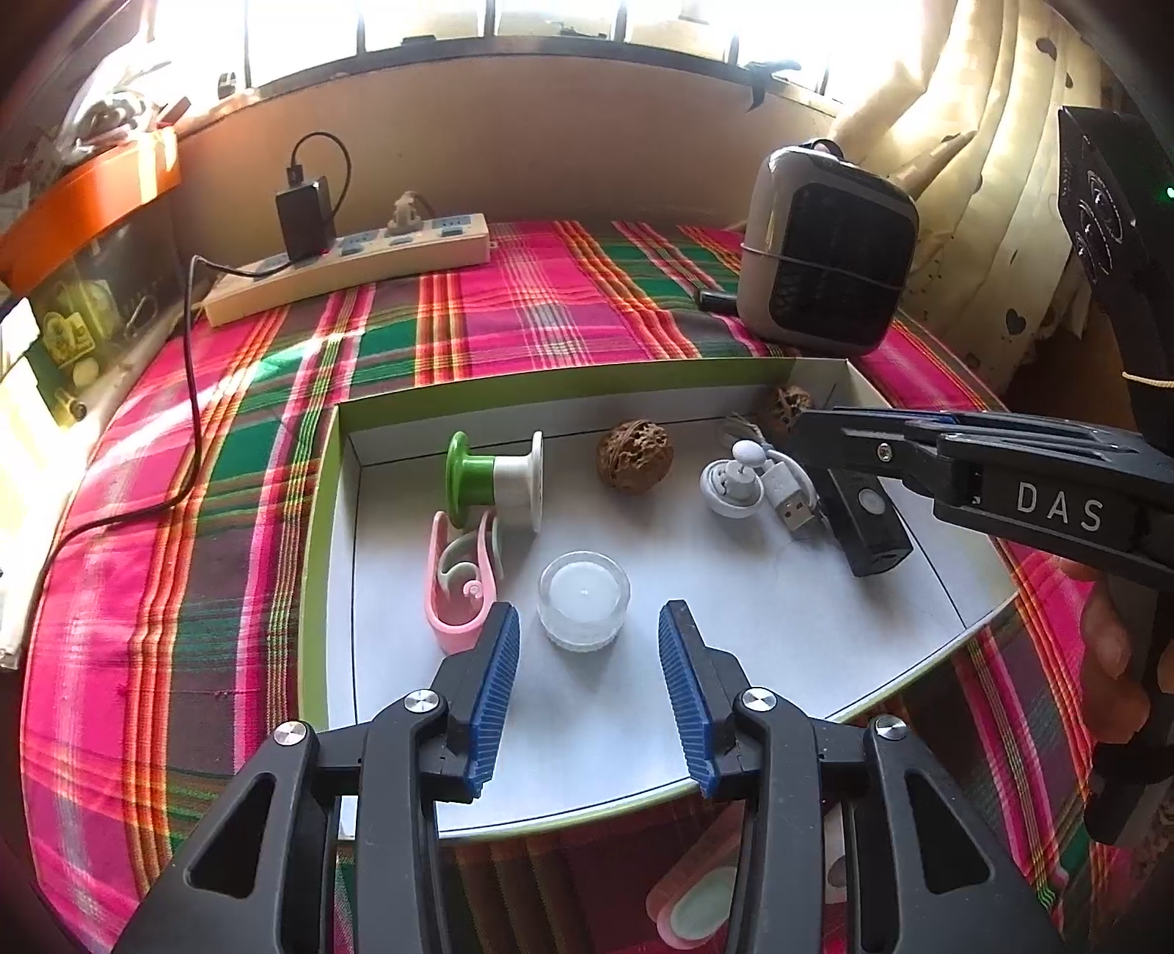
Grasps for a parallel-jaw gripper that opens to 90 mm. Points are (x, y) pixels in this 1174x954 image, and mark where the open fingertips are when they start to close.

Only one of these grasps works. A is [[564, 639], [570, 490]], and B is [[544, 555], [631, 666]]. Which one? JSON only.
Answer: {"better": "B", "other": "blocked"}

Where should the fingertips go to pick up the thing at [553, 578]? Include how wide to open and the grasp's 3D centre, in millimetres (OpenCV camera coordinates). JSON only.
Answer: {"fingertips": [[556, 702], [595, 533]], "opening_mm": 62, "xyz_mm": [-3, 35, 141]}

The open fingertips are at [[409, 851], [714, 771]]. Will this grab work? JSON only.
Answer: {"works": true}

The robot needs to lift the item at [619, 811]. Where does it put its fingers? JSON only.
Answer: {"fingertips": [[553, 775], [576, 862]]}

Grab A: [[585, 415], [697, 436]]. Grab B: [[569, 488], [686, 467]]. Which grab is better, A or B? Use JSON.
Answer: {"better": "B", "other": "misses"}

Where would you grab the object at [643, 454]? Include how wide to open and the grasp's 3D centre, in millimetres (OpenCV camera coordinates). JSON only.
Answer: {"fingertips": [[568, 462], [693, 489]], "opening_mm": 50, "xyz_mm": [17, -9, 176]}

